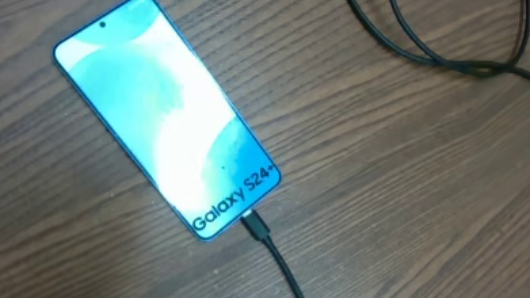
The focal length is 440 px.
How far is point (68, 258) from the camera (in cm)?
28.3
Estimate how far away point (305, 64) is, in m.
0.331
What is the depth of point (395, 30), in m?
0.355
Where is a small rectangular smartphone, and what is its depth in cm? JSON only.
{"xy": [128, 61], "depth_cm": 28.2}
